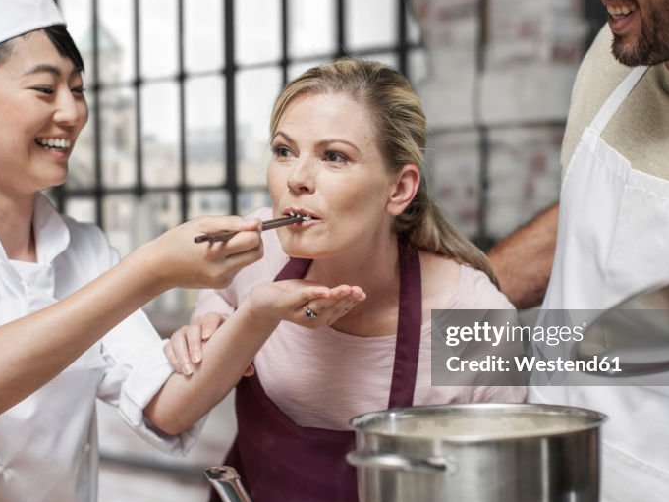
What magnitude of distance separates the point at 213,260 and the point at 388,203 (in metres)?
0.41

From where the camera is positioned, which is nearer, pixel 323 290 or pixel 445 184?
pixel 323 290

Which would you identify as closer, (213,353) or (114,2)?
(213,353)

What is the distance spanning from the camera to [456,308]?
1.64m

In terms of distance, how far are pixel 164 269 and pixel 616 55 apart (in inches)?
27.3

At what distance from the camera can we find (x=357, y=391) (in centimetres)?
161

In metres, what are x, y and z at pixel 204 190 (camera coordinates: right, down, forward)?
(-0.67, -0.32, 5.40)

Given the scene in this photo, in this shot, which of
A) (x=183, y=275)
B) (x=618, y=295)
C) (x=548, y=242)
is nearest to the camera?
(x=183, y=275)

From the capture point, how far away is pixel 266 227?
1.36 meters

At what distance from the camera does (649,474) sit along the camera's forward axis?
151 centimetres

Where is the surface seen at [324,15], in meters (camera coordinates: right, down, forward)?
(-0.05, -1.10, 4.86)

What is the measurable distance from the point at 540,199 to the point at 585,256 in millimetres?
1963

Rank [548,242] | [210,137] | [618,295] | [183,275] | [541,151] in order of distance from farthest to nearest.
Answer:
[210,137], [541,151], [548,242], [618,295], [183,275]

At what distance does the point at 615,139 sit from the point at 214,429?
11.1 ft

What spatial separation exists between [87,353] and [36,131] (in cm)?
37

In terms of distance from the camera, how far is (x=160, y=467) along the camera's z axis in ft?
15.7

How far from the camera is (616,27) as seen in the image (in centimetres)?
147

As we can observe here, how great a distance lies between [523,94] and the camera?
139 inches

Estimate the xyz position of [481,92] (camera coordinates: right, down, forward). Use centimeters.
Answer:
(51, -55, 363)

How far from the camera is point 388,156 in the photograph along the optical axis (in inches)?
62.7

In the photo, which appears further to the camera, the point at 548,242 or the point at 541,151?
the point at 541,151

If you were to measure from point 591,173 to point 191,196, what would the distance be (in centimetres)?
400

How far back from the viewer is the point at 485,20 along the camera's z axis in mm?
3727
